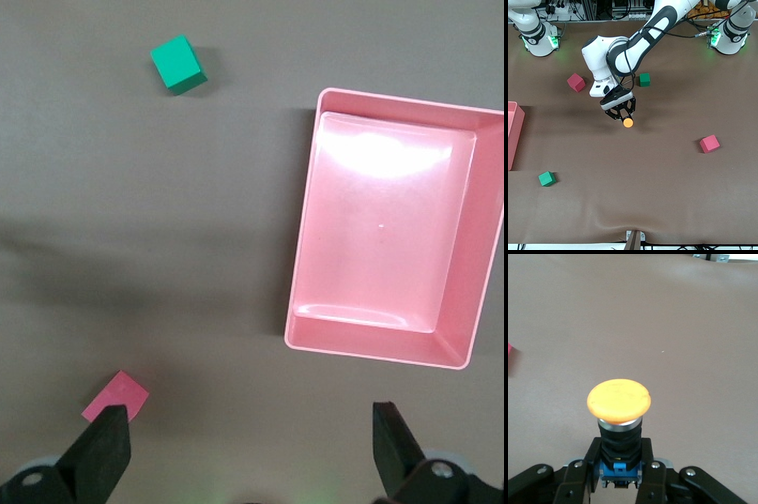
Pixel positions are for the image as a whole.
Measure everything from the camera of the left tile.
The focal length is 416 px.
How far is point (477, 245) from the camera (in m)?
0.544
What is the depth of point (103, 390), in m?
0.610
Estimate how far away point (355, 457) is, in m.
0.682
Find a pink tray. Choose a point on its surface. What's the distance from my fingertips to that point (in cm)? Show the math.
Where the fingertips would meet: at (251, 409), depth: about 16.4 cm
Pink tray: at (489, 246), depth: about 51.5 cm
Ahead = object depth - fingertip depth = 51.5 - 16.4 = 35.1 cm
Right of the fingertips: about 27.5 cm
Down from the fingertips: about -7.5 cm
Straight-line distance = sqrt(ahead^2 + right^2 + down^2) = sqrt(35.1^2 + 27.5^2 + (-7.5)^2) = 45.2 cm
